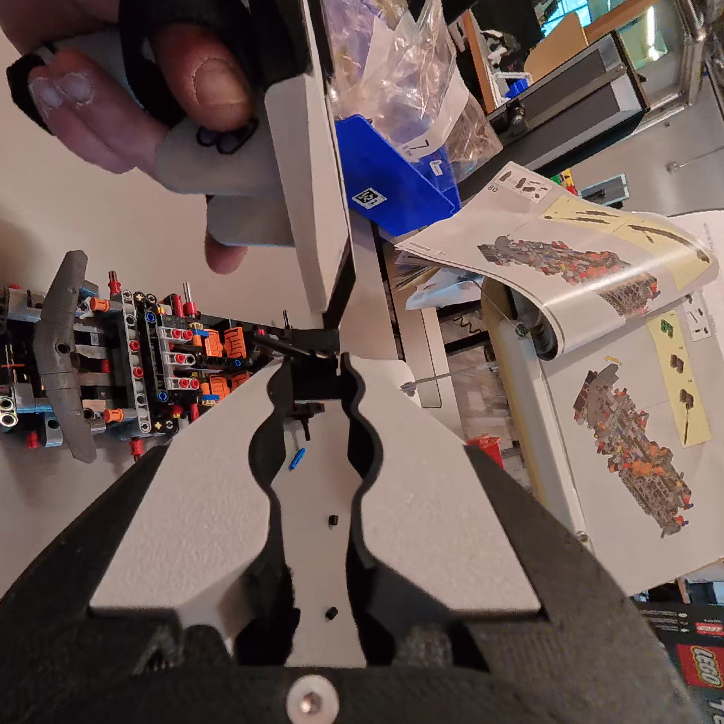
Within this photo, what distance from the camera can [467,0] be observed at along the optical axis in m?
0.937

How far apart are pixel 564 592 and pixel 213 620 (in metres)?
0.053

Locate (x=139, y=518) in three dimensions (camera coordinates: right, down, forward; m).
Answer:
(-0.039, 0.027, 0.070)

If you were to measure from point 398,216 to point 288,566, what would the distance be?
495 mm

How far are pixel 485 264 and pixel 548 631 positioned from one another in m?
0.367

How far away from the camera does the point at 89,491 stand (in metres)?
0.225

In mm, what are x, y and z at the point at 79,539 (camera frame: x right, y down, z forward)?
(-47, 30, 66)

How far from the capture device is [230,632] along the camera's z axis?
0.215 ft

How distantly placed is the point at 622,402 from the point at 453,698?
1.446ft

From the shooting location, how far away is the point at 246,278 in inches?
15.31

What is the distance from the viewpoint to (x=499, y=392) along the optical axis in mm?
3811

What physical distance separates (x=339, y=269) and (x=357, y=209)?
49.4 centimetres

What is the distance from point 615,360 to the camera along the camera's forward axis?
1.414 ft

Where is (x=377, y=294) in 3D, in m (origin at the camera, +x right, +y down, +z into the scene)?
(0.015, -0.087, 0.599)

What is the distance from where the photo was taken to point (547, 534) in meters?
0.076

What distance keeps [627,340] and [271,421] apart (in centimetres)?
42.9

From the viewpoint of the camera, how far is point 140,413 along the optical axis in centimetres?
23.6

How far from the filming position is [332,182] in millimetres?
139
